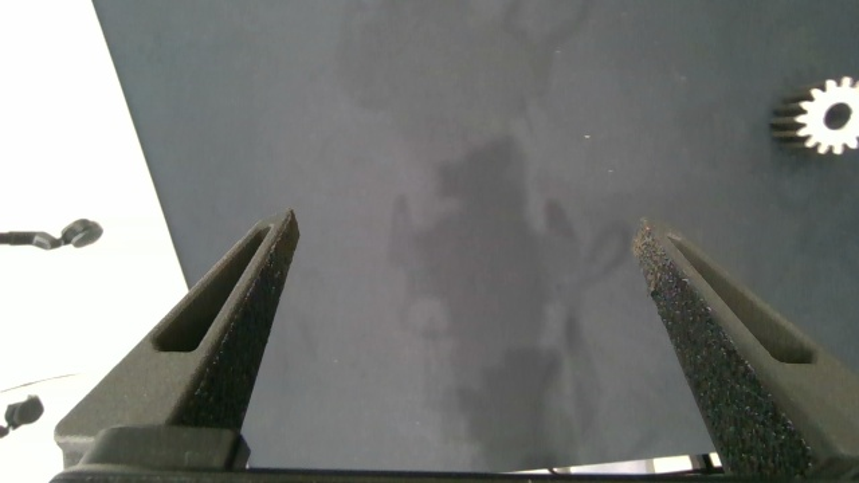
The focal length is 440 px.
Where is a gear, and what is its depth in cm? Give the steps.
Position in the image: (815, 122)
Opposite edges: (815, 87), (815, 149)
Apparent span = 149 - 87 = 62 px
Real span ~ 3.6 cm
Distance from the camera = focal length * real span / apparent span = 440 * 3.6 / 62 = 25.5 cm
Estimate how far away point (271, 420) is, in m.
0.371
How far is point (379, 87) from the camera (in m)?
0.301
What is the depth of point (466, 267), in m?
0.322
